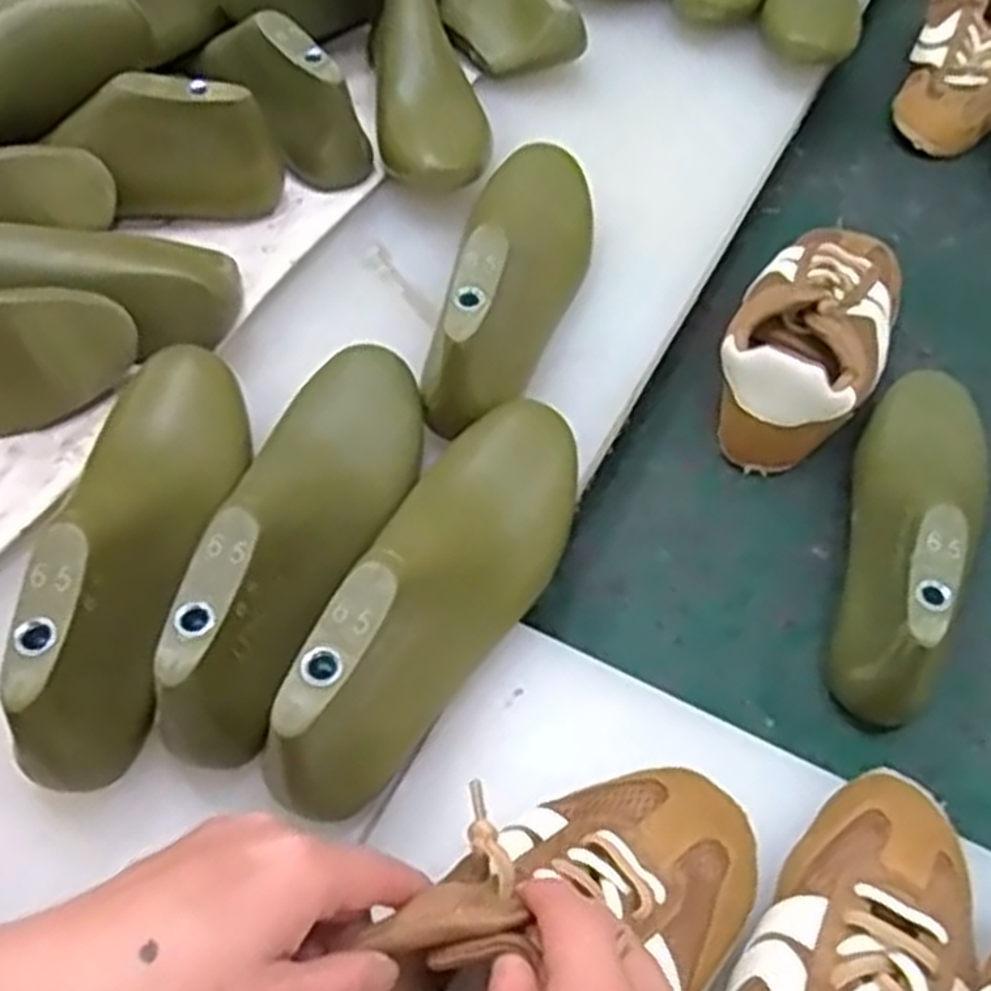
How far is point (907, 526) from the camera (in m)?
0.526
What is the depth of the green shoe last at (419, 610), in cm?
47.2
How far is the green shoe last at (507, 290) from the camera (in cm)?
59.6
